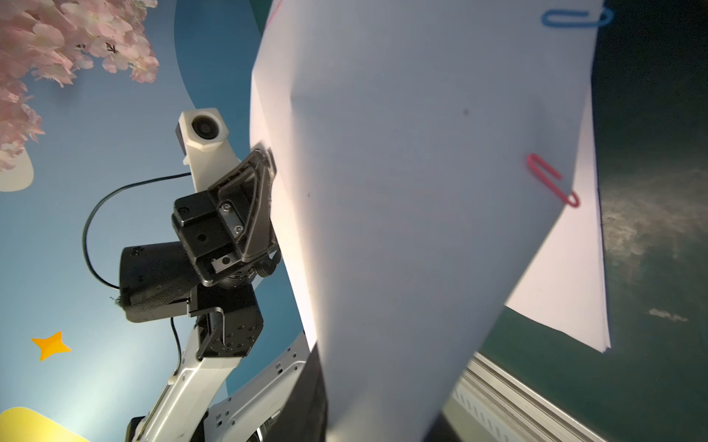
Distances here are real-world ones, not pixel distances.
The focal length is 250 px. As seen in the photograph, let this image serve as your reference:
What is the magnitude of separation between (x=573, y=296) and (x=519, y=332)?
7.6 centimetres

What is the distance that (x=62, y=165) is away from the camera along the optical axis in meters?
0.509

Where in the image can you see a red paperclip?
[551, 180]

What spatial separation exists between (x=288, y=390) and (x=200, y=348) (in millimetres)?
201

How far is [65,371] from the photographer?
1.772 feet

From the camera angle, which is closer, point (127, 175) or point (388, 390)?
point (388, 390)

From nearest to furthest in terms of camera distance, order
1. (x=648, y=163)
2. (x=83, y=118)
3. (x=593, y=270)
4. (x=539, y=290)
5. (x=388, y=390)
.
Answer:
(x=388, y=390) < (x=648, y=163) < (x=593, y=270) < (x=539, y=290) < (x=83, y=118)

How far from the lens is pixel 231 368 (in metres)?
0.293

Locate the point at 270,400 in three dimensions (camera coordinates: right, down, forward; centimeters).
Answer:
(-13.6, 29.0, 39.8)

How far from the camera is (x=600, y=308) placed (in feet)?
0.554

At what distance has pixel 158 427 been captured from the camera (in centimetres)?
30.4

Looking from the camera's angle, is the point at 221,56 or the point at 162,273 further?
the point at 221,56

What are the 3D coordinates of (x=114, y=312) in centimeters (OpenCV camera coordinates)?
(-55.0, 22.7, 56.7)

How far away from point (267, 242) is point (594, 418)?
297 mm

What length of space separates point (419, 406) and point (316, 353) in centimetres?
3.2

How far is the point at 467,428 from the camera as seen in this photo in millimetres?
384

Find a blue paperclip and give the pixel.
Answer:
[575, 18]

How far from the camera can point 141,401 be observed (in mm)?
605

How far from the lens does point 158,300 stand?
225 mm
